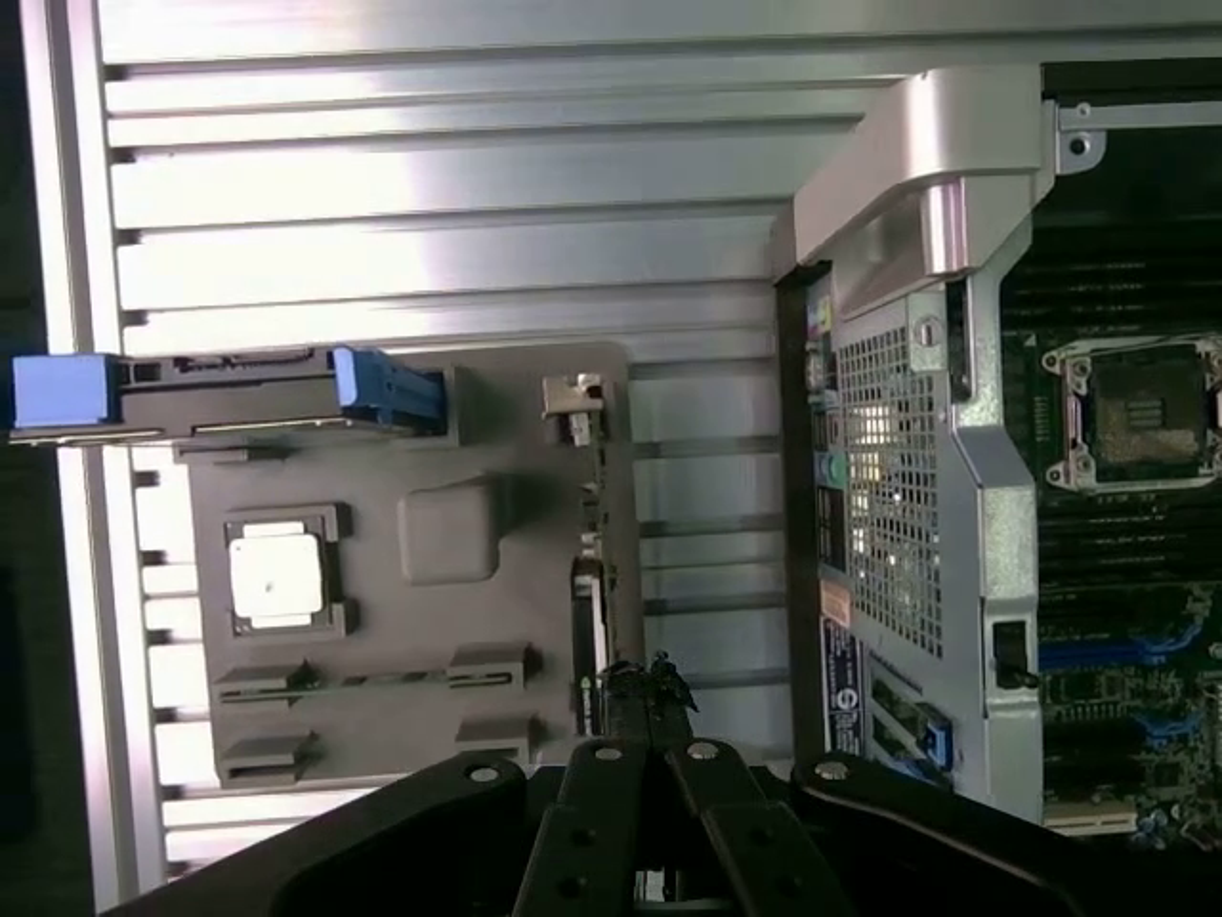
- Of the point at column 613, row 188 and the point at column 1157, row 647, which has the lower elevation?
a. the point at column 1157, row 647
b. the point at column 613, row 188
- b.
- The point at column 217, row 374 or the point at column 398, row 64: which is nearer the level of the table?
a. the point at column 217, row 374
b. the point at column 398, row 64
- b.
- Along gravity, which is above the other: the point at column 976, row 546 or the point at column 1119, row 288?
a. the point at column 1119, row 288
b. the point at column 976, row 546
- b.
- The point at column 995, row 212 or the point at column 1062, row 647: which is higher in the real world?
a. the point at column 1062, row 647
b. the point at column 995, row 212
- b.
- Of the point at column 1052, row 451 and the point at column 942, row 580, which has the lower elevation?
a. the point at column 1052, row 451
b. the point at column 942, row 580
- a.
